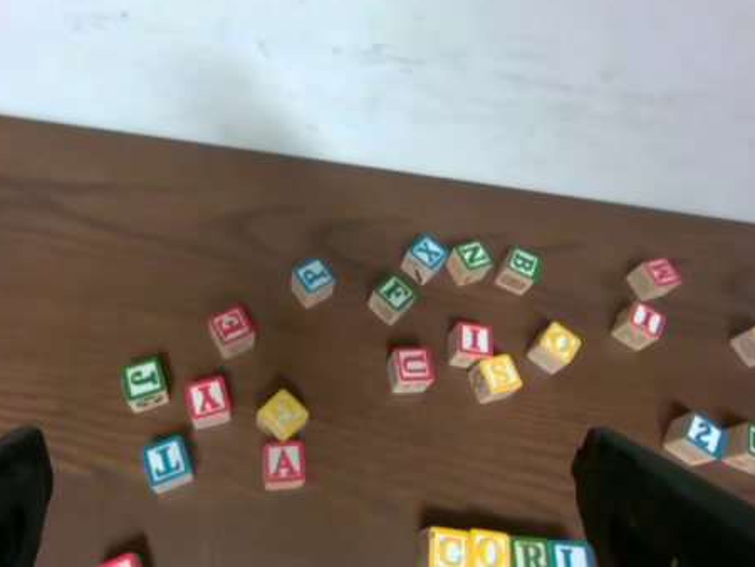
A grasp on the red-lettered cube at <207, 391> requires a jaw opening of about 3.2 cm.
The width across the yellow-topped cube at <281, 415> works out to 3.3 cm.
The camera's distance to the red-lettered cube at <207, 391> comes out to 43.1 cm.
